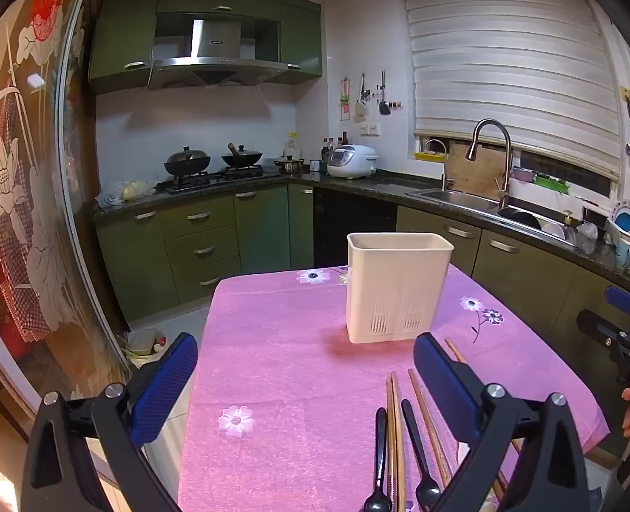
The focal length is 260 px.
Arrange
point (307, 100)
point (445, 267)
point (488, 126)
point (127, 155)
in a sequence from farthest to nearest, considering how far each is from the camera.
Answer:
point (307, 100), point (127, 155), point (488, 126), point (445, 267)

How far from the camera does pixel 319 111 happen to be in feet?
6.47

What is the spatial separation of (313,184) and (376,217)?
1.673 feet

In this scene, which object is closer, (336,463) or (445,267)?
(336,463)

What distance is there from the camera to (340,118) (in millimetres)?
1928

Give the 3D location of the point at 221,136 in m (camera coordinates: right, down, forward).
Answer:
(-0.746, -0.971, 1.860)

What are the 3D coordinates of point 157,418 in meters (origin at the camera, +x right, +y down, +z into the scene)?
(-0.053, 0.055, 0.064)

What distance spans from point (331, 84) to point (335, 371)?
7.060 ft

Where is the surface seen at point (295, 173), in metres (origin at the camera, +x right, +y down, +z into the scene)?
(-0.147, -0.627, 1.926)

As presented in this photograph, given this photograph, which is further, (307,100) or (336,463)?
(307,100)

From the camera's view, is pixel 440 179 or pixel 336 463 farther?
pixel 440 179

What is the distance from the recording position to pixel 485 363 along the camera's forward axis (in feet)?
1.04

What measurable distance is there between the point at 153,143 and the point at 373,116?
1627 millimetres

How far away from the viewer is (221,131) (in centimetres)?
184.9

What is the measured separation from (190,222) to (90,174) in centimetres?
82.3

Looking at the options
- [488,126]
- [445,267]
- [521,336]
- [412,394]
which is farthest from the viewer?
[488,126]

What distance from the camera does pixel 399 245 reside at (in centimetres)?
37.6

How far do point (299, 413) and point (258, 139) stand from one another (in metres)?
2.22

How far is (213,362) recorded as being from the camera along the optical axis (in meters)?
0.34

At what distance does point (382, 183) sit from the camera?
1.46 meters

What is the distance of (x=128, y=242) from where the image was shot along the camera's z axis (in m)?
1.20

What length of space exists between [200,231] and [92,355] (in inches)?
39.73

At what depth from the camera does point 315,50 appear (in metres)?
1.67
